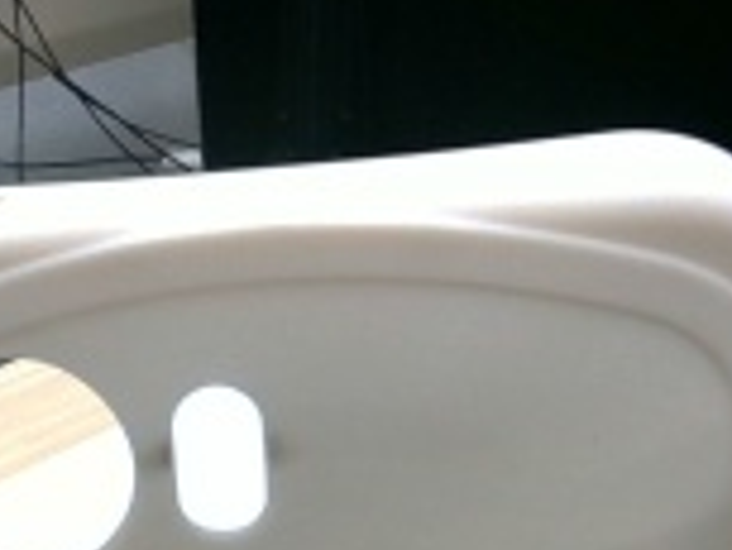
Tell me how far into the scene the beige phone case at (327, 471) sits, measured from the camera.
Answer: I'd estimate 0.082 metres.
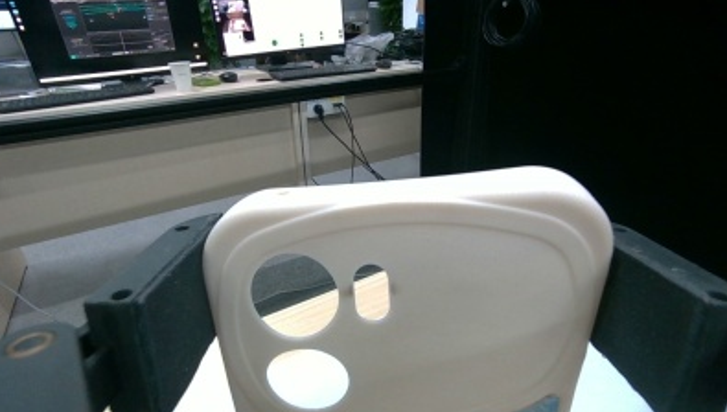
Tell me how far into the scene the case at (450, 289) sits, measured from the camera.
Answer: I'd estimate 0.080 metres.
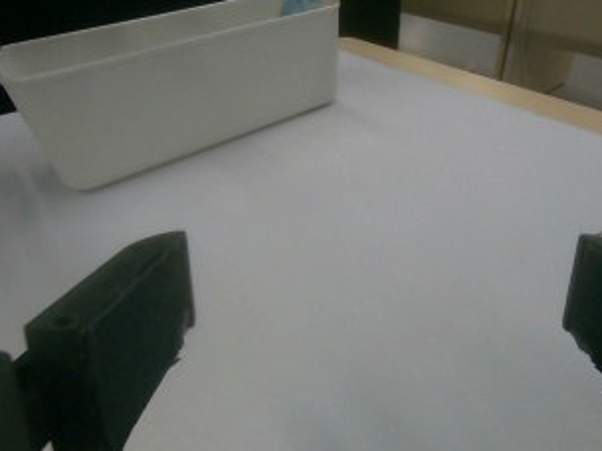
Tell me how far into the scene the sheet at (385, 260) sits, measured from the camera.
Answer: I'd estimate 0.261 metres.
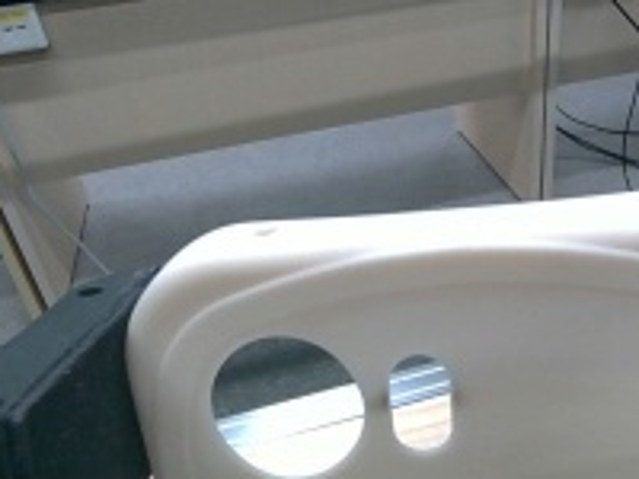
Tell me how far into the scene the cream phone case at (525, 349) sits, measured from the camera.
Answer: I'd estimate 0.075 metres.
